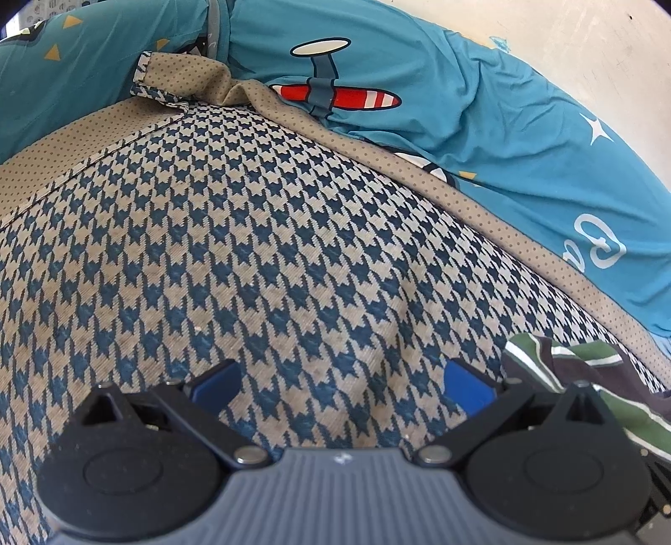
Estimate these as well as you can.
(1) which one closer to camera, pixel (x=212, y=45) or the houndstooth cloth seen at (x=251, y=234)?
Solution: the houndstooth cloth seen at (x=251, y=234)
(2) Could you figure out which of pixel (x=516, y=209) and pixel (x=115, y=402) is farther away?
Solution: pixel (x=516, y=209)
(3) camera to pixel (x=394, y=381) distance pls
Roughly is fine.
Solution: approx. 182 millimeters
